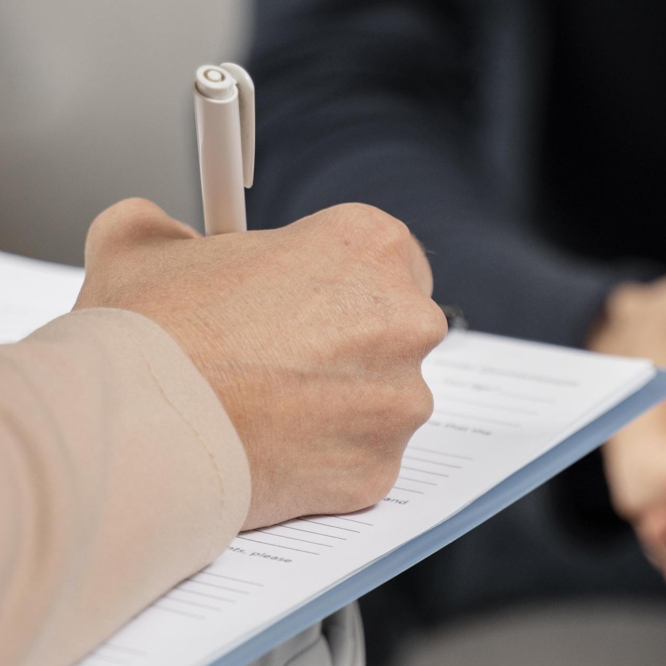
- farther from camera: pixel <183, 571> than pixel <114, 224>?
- no
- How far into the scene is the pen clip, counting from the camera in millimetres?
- 401 mm
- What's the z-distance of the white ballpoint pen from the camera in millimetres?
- 399 mm
